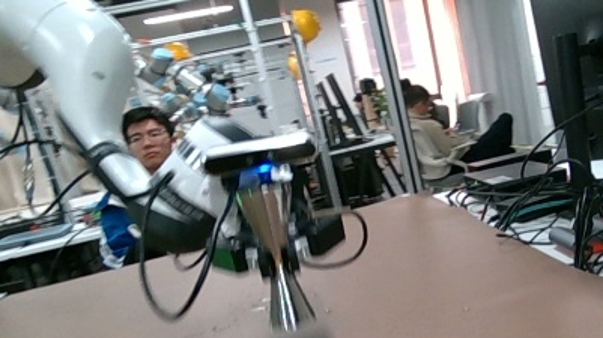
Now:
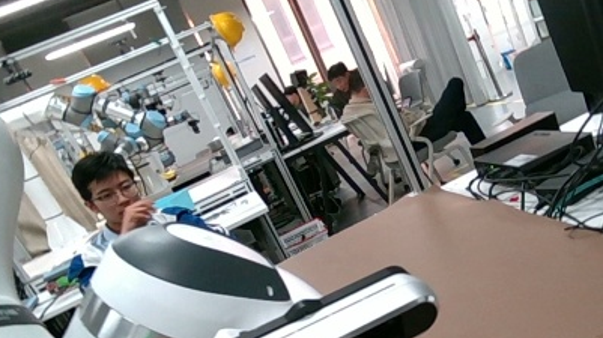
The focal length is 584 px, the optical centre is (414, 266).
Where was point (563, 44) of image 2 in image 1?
[551, 83]
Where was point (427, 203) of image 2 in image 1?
[413, 203]
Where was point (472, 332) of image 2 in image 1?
[380, 295]
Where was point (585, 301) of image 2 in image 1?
[475, 286]
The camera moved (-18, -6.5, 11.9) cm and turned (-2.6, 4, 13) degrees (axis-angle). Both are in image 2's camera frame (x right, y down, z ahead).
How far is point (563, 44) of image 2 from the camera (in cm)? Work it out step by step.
In image 1: (551, 83)
Lens distortion: small
With the camera's turn undone = (551, 83) rotated by (2.6, -4, -13) degrees = (463, 34)
Disparity in x = 463 - 563 = -100 px
Pixels from centre = 463 - 414 = 49 px
Depth = (focal length * move right - pixels from centre * move ahead) / disparity = (584 * (-18) - 49 * 11.9) / (-100) = (-10512 - 583.1) / (-100) = -11095.1 / (-100) = 111.0 cm
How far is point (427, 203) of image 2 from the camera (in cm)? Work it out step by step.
In image 1: (413, 203)
Lens distortion: small
With the camera's turn undone = (413, 203) rotated by (2.6, -4, -13) degrees = (355, 182)
Disparity in x = 355 - 427 = -72 px
Pixels from centre = 355 - 414 = -59 px
Depth = (focal length * move right - pixels from centre * move ahead) / disparity = (584 * (-18) - (-59) * 11.9) / (-72) = (-10512 - (-702.1)) / (-72) = -9809.9 / (-72) = 136.2 cm
